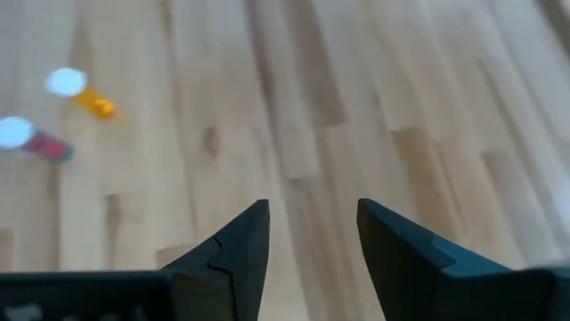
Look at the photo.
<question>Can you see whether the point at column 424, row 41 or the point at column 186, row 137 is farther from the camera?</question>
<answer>point at column 424, row 41</answer>
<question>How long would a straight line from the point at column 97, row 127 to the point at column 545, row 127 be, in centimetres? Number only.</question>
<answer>50.6</answer>
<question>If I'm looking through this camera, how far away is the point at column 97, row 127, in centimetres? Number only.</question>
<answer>30.7</answer>
